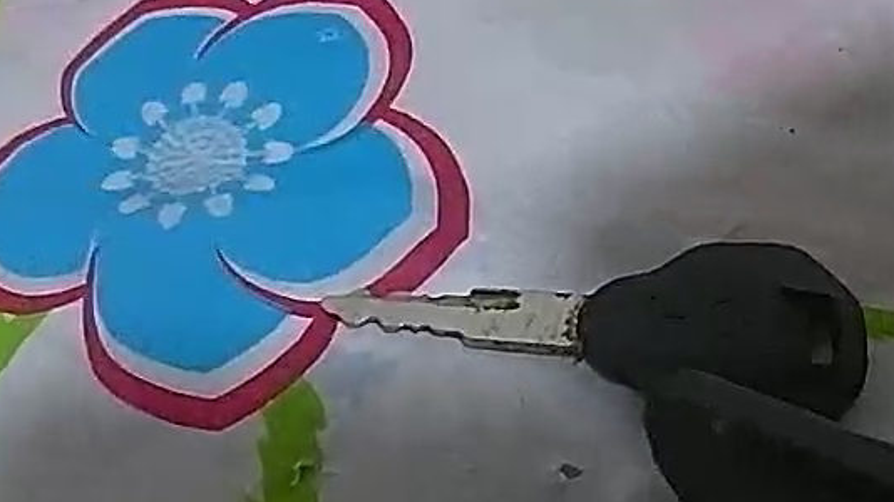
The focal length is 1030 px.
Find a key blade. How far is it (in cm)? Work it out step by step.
Pixel: (533, 322)
Opposite edges: (325, 302), (575, 326)
Size in the image = sqrt((575 - 325)**2 + (326 - 302)**2) = 251 px
Real size ~ 3.5 cm
Depth = focal length * real size / size in the image = 1030 * 3.5 / 251 = 14.4 cm
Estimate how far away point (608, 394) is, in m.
0.136
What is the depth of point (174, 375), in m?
0.139
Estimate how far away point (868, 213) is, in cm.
15.1
